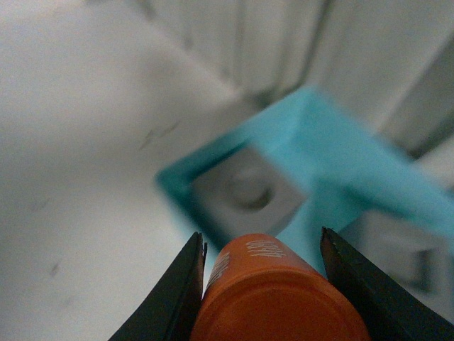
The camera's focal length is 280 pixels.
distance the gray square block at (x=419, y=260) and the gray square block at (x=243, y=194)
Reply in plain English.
The direct distance between the gray square block at (x=419, y=260) and the gray square block at (x=243, y=194) works out to 16.1 cm.

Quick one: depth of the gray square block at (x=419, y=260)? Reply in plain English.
The camera sees the gray square block at (x=419, y=260) at a depth of 24.0 cm.

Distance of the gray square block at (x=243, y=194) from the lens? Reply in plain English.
The gray square block at (x=243, y=194) has a depth from the camera of 26.8 cm.

